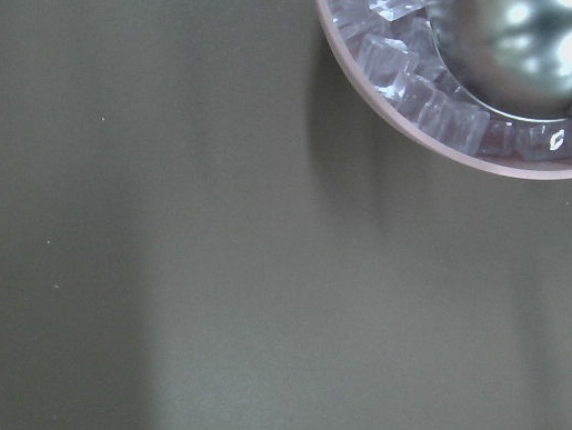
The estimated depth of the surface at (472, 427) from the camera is 31 centimeters.
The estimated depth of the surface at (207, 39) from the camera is 29 centimeters.
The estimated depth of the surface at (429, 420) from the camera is 31 centimeters.
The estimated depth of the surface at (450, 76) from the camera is 23 centimeters.
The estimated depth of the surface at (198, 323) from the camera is 30 centimeters.
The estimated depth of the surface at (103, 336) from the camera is 29 centimeters.
